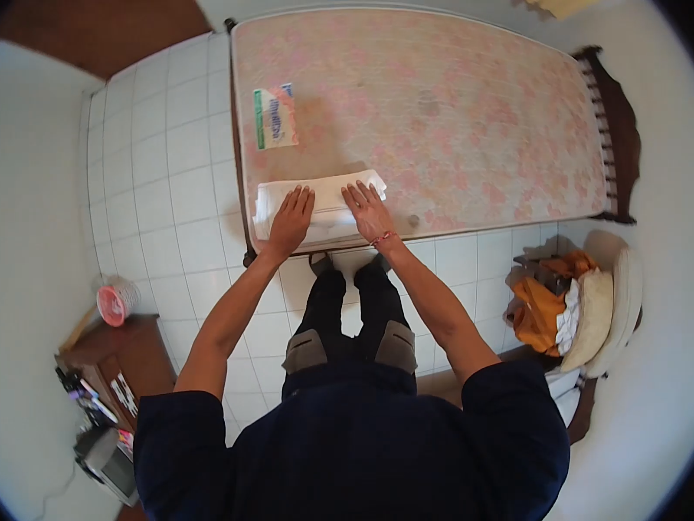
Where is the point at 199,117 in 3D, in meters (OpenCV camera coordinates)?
(-0.834, -0.829, 1.203)

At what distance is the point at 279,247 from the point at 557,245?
2.03m

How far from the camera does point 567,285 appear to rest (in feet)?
3.59

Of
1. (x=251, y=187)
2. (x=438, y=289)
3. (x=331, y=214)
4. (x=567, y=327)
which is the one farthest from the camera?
(x=567, y=327)

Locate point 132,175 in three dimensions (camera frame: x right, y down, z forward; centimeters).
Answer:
(-135.5, -54.2, 122.6)

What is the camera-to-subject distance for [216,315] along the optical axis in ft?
1.42

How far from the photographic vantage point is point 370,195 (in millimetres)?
616

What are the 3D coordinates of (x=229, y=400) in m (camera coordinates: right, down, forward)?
(-0.842, 1.034, 1.626)

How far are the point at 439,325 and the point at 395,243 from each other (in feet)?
0.68

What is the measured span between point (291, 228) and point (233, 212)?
0.95m

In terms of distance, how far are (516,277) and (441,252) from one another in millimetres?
559

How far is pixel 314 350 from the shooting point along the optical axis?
683mm

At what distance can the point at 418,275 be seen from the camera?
1.693 ft

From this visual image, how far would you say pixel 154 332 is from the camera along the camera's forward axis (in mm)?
1431

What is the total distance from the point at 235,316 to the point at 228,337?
3.9cm

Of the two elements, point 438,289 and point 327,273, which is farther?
point 327,273

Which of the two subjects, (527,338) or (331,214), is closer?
(331,214)

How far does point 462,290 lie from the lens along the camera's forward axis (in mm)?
1566

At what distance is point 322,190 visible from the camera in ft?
2.08

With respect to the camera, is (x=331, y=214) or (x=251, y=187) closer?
(x=331, y=214)

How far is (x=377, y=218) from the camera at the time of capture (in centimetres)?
58.9

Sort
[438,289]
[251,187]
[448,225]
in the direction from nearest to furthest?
[438,289] → [251,187] → [448,225]

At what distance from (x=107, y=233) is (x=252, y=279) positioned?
1.71 m
